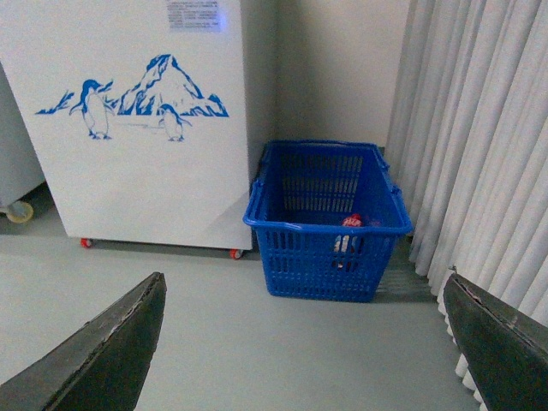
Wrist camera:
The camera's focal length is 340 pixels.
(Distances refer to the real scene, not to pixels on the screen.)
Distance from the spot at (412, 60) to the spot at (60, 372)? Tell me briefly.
My estimate is 97.2 cm.
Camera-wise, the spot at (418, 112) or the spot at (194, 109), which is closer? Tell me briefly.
The spot at (194, 109) is closer.
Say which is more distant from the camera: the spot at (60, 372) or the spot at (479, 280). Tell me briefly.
The spot at (479, 280) sits farther back.
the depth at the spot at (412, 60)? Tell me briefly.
The camera is 85.6 cm from the spot at (412, 60).
